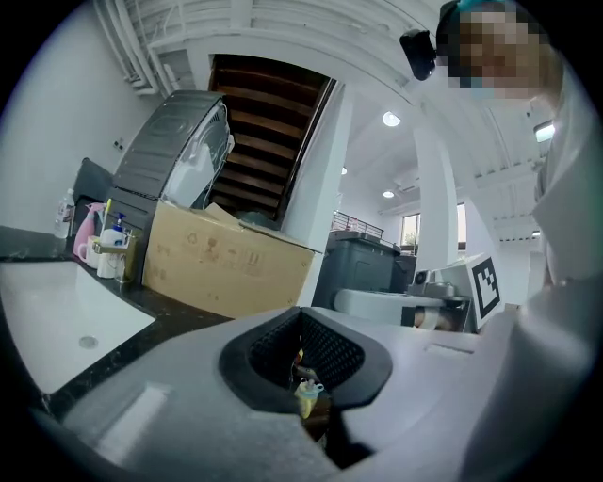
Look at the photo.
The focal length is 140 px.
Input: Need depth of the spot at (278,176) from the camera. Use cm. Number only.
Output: 191
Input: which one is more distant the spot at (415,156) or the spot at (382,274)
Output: spot at (415,156)
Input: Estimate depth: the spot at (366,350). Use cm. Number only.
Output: 5
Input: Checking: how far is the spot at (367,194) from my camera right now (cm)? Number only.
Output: 537
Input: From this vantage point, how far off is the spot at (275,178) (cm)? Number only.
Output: 200
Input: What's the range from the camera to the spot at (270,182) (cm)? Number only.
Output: 207
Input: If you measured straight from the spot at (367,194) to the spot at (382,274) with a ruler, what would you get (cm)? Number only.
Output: 536
